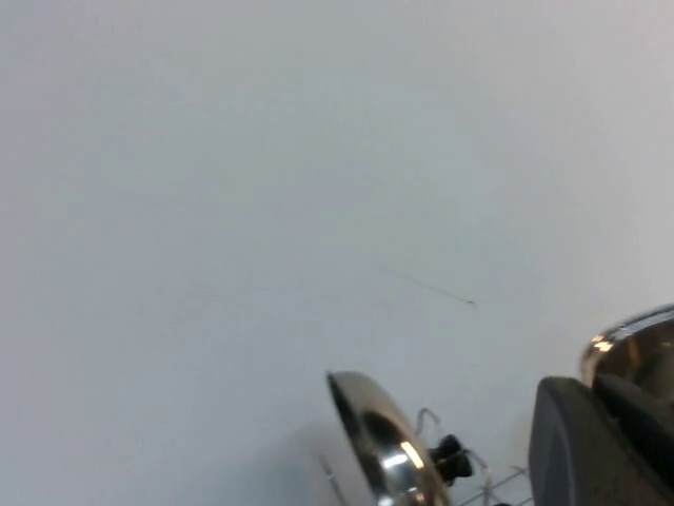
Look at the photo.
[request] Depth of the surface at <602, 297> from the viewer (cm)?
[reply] approx. 85.9 cm
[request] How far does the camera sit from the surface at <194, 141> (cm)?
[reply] approx. 61.5 cm
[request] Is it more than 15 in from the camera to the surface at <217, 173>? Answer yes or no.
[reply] yes
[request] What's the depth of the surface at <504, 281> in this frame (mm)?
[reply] approx. 791 mm
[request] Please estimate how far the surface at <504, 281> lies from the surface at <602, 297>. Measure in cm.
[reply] approx. 16.5 cm
